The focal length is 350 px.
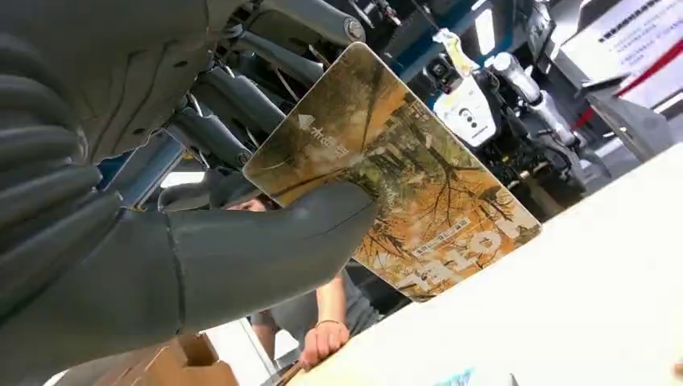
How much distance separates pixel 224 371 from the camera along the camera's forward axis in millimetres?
253

